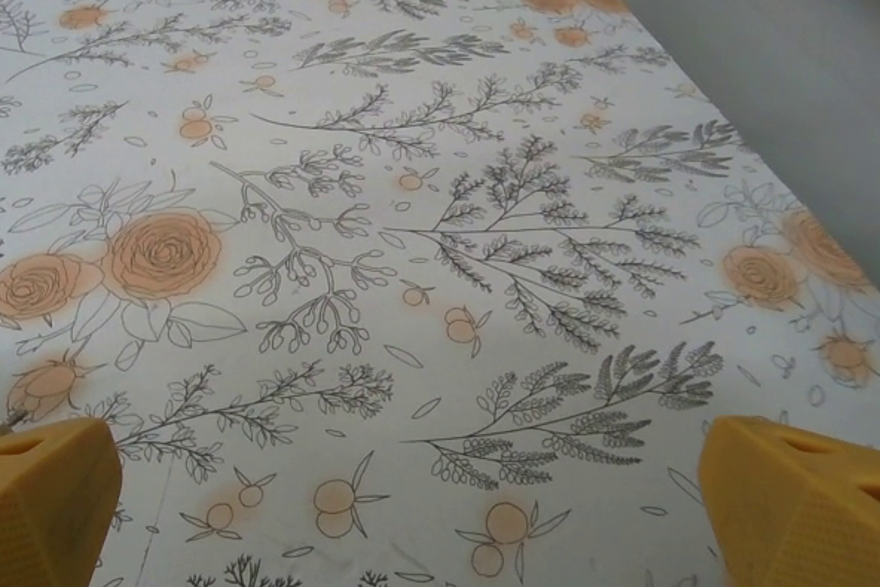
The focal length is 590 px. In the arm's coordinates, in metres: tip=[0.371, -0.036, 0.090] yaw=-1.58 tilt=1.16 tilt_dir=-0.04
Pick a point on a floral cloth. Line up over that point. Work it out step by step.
Floral cloth: pixel (347, 202)
Where the gripper would land: (390, 556)
Gap right in the image ≈ -0.019 m
Gap up in the image ≈ 0.124 m
Image right, in the arm's axes = (cos(yaw), sin(yaw)) = (cos(-1.58), sin(-1.58)) = (-0.009, -1.000)
Image up, in the arm's axes = (-sin(yaw), cos(yaw)) = (1.000, -0.009)
Move = gap right · image right + gap up · image up = -0.019 · (-0.009, -1.000) + 0.124 · (1.000, -0.009) = (0.124, 0.018) m
New position = tip + move = (0.371, -0.036) + (0.124, 0.018) = (0.495, -0.018) m
Distance to move = √(0.124² + 0.018²) = 0.125 m
Lined up before the move (within 0.02 m)? 0.125 ≥ 0.02, so no
